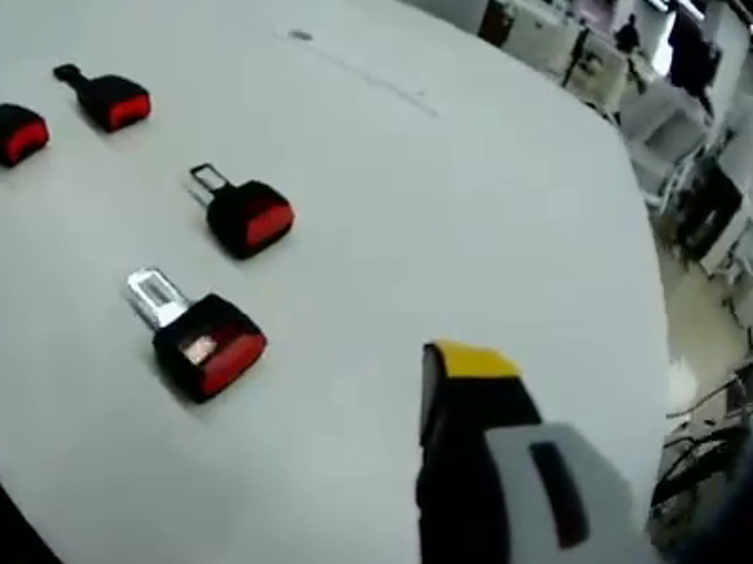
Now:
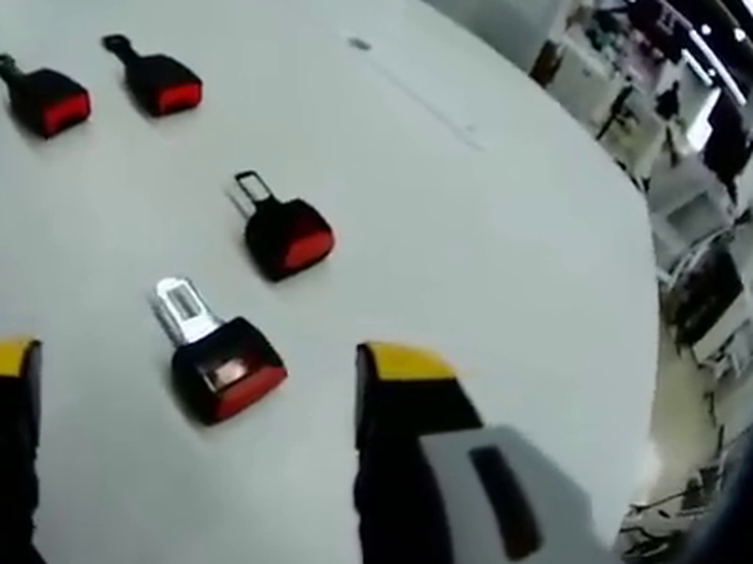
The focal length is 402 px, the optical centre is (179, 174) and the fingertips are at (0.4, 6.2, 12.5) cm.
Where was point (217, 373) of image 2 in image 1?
[194, 349]
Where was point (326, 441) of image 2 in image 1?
[322, 405]
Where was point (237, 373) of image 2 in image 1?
[210, 346]
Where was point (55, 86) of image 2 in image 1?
[13, 118]
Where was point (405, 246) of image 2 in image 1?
[370, 211]
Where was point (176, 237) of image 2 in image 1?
[142, 234]
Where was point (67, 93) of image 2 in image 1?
[24, 123]
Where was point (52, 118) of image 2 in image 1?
[13, 148]
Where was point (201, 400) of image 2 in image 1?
[187, 378]
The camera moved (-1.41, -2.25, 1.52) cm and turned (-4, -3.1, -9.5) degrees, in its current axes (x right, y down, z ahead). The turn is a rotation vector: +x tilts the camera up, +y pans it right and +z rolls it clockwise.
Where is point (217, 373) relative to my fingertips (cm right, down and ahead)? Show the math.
Match in image 1: (194, 349)
Lens distortion: too large to triangulate
Depth by eye ≈ 17.9 cm
Right of the camera ≈ 1.9 cm
Down from the camera ≈ 9.8 cm
Offset = (right, down, depth) - fingertips = (1.9, 9.8, 17.9) - (0.4, 6.2, 12.5) = (1.5, 3.6, 5.4) cm
Between the fingers? no
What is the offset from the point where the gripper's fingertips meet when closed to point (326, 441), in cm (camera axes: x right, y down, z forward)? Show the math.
Match in image 1: (322, 405)
Lens distortion: too large to triangulate
Depth by eye ≈ 17.9 cm
Right of the camera ≈ 8.3 cm
Down from the camera ≈ 15.1 cm
Offset = (right, down, depth) - fingertips = (8.3, 15.1, 17.9) - (0.4, 6.2, 12.5) = (7.9, 8.9, 5.4) cm
Between the fingers? no
